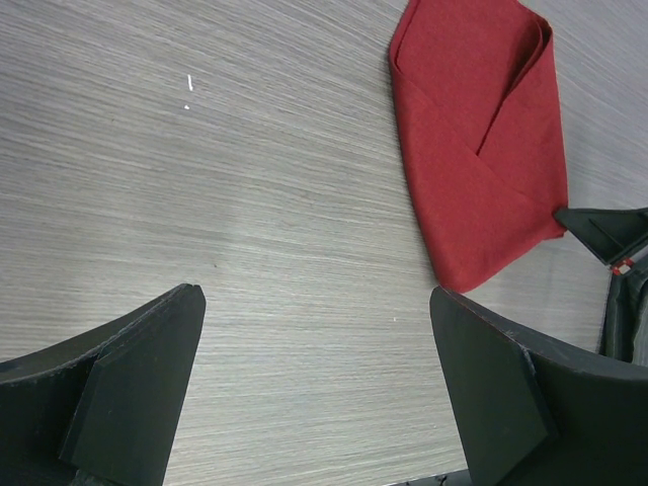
- is the camera less than 40 cm away from the spot at pixel (61, 296)
- Yes.
- Please report the distance between the lens and the spot at pixel (351, 324).
- About 36.9 cm.
- Does the spot at pixel (214, 409) or the spot at pixel (45, 201) sit farther from the camera?
- The spot at pixel (214, 409).
- Check: the spot at pixel (197, 452) nearer than 60 cm to camera?
- Yes.
- between the spot at pixel (181, 162) and the spot at pixel (128, 335) which is further from camera
- The spot at pixel (181, 162).
